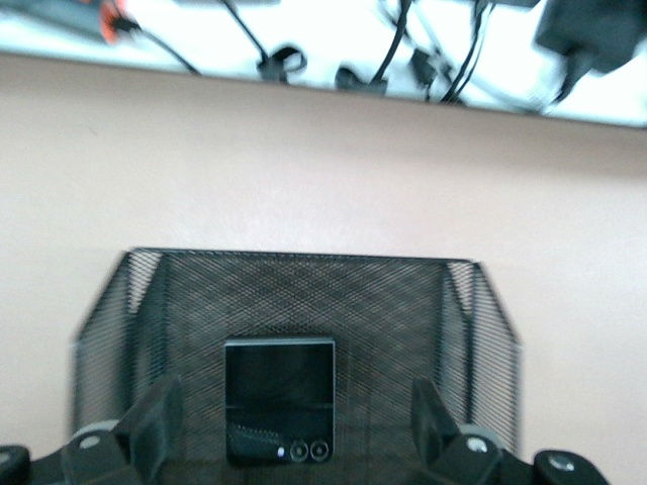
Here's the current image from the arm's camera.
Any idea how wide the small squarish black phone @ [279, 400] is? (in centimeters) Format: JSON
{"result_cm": 7.6}
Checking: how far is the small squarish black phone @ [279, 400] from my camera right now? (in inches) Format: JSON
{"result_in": 10.7}
